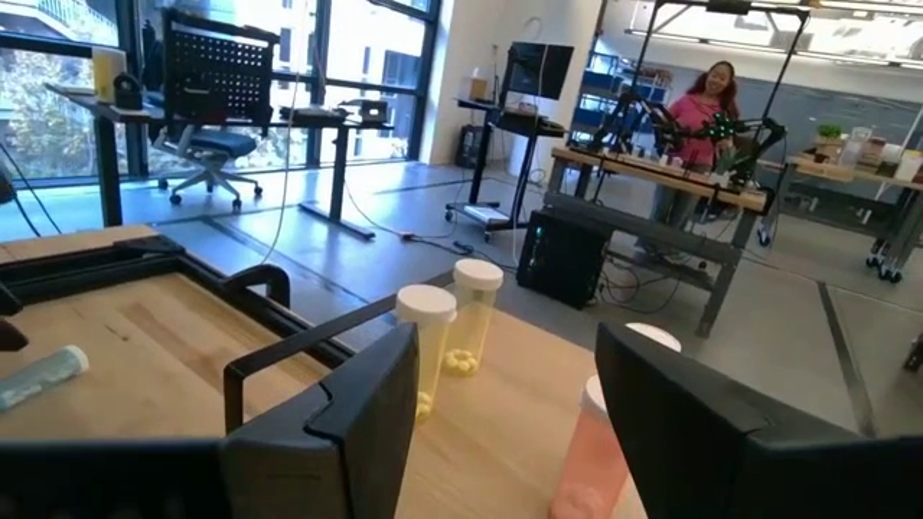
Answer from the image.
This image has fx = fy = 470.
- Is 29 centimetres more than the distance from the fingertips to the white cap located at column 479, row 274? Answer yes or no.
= Yes.
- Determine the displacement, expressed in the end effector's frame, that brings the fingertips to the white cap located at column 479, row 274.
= 0.6 centimetres to the left, 3.9 centimetres down, 13.4 centimetres forward.
